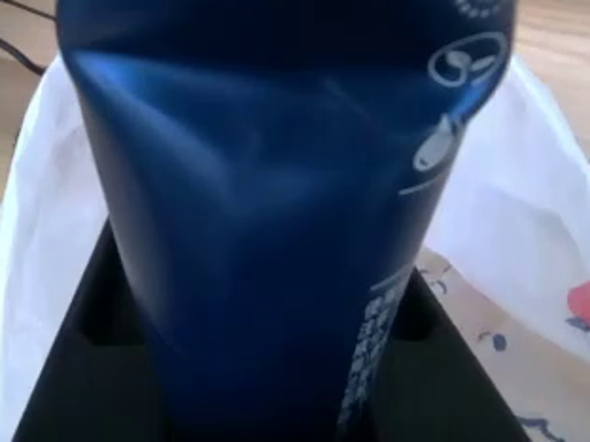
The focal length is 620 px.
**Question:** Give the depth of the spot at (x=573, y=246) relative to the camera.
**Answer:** Looking through the camera, the spot at (x=573, y=246) is about 28.1 cm away.

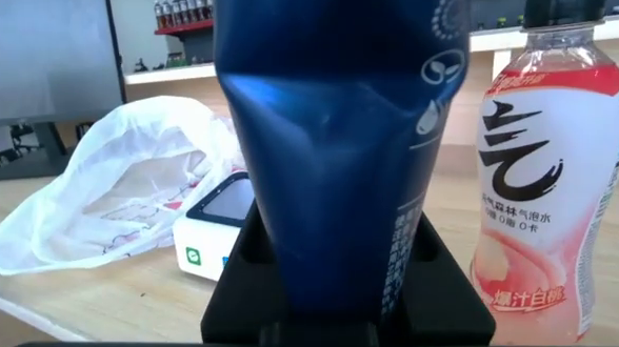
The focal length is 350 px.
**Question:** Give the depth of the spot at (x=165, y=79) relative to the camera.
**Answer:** Looking through the camera, the spot at (x=165, y=79) is about 68.1 cm away.

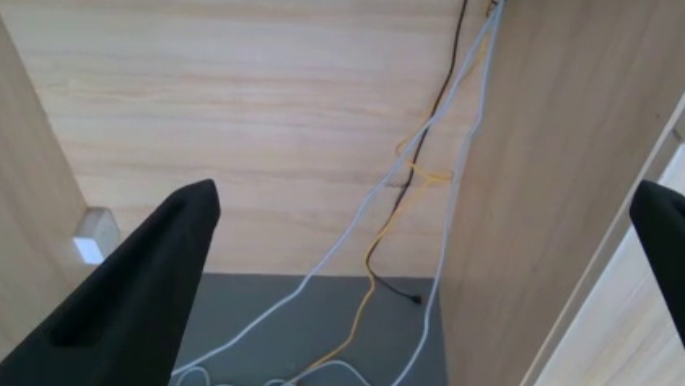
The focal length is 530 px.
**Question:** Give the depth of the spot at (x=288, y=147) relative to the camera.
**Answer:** Looking through the camera, the spot at (x=288, y=147) is about 99.2 cm away.

